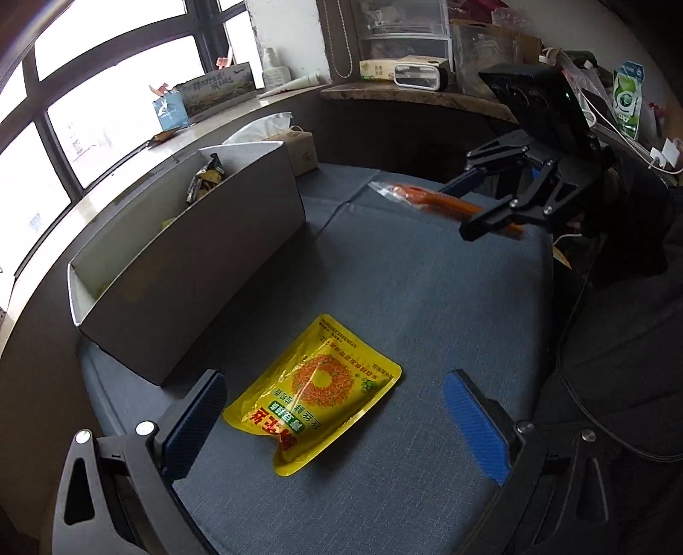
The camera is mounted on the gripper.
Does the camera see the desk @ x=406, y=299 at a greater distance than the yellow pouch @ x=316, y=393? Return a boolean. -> true
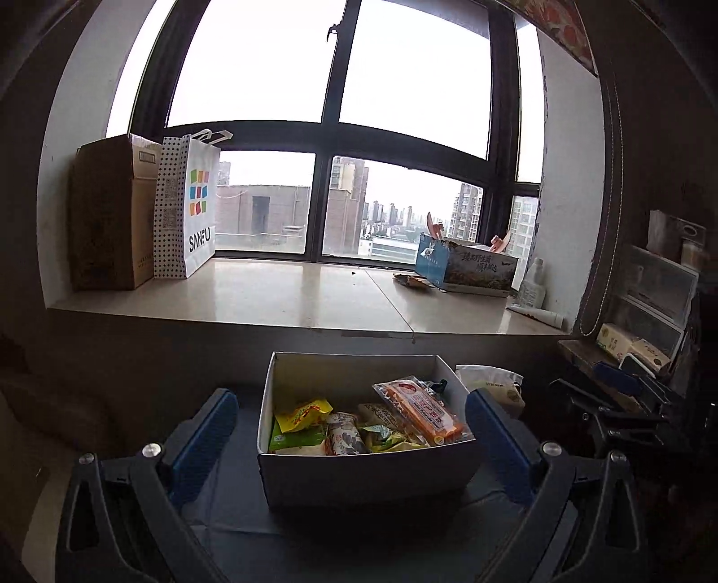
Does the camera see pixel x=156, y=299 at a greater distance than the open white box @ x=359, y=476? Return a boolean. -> true
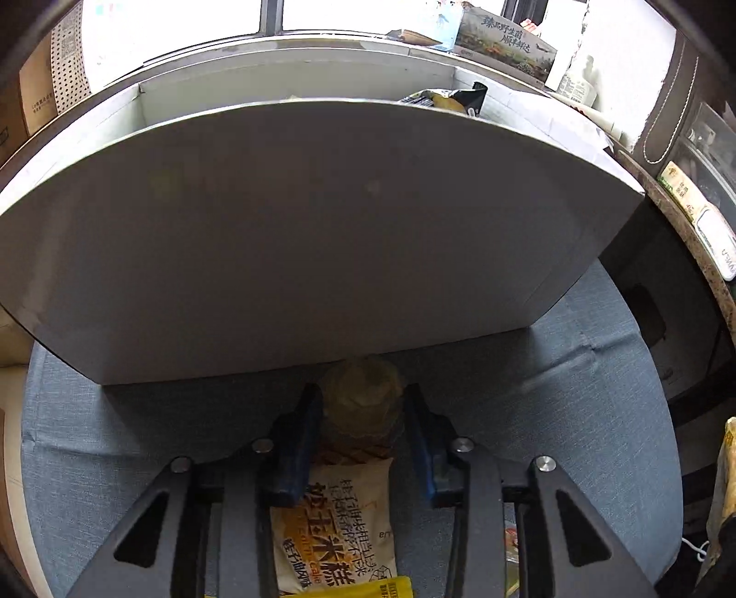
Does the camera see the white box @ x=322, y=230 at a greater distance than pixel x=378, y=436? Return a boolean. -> false
